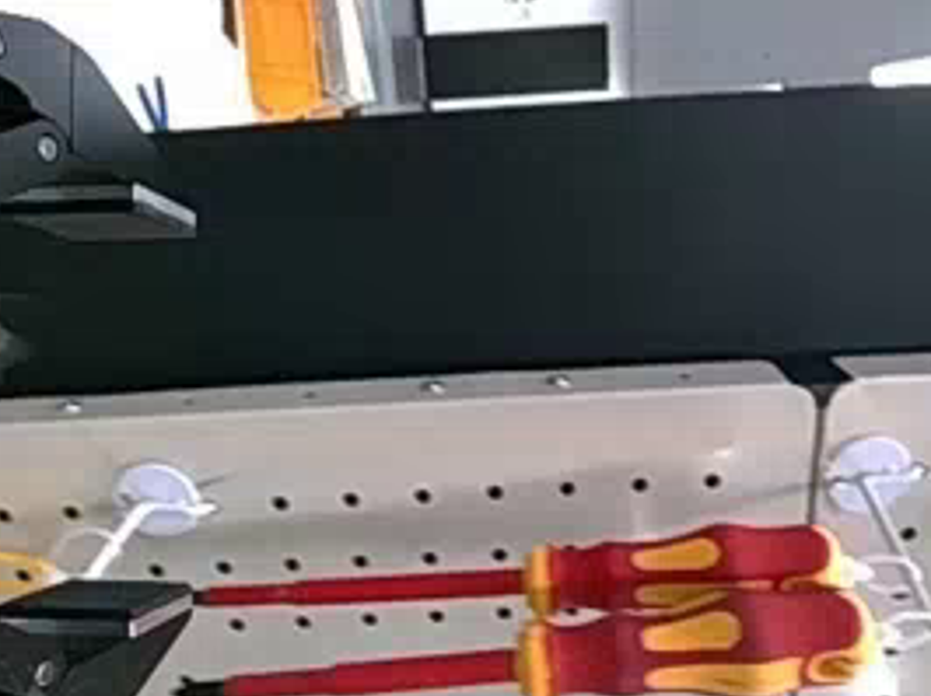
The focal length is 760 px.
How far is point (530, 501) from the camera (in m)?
0.307
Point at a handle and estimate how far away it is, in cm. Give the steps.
Location: (747, 648)
Edges: (519, 650), (876, 644)
Size in pixels = √((876 − 519)² + (650 − 644)²) = 357 px
Real size ≈ 9.9 cm
Distance from the camera = focal length × real size ÷ size in pixels = 760 × 9.9 ÷ 357 = 21.1 cm
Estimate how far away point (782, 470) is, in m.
0.302
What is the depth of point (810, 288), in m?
0.309
